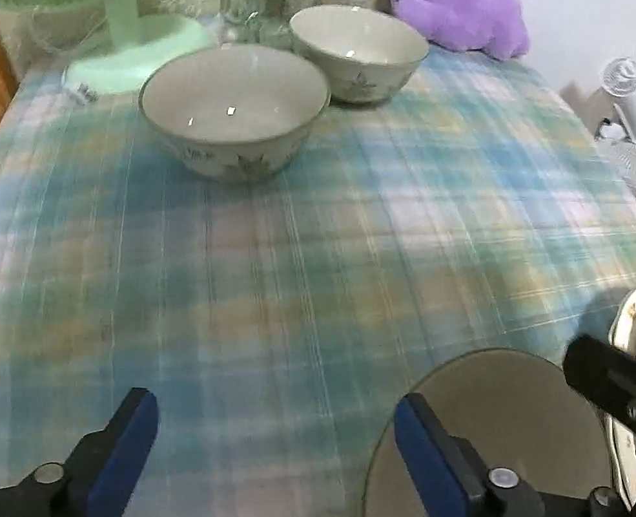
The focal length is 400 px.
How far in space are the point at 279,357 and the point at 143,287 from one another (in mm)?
95

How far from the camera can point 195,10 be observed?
436 mm

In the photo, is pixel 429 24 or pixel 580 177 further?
pixel 429 24

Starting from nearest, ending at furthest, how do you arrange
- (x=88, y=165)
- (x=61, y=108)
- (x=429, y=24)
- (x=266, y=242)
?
(x=266, y=242), (x=88, y=165), (x=61, y=108), (x=429, y=24)

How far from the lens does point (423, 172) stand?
313mm

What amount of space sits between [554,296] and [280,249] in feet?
0.687

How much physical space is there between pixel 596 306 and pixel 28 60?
0.716 meters

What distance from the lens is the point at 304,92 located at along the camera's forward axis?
0.860ft

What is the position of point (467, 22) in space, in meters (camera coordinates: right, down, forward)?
(0.205, -0.311, 0.432)

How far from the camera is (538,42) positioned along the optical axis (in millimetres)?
569

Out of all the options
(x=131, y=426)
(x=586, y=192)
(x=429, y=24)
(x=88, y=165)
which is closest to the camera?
(x=131, y=426)

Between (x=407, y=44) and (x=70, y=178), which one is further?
(x=407, y=44)

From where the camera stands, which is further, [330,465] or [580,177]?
[580,177]

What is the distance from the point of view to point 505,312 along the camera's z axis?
0.822 ft

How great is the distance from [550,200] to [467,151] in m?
0.092

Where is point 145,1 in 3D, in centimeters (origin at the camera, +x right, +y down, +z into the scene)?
(-21.0, -34.1, 40.1)

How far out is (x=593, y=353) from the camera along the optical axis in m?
0.106

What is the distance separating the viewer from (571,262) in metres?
0.287

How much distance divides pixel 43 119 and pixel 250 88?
0.218m

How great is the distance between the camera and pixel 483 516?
6.3 centimetres

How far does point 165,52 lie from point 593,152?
50.3cm

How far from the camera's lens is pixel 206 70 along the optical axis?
0.266m

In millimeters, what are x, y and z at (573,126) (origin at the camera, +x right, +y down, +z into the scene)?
(333, -174, 416)
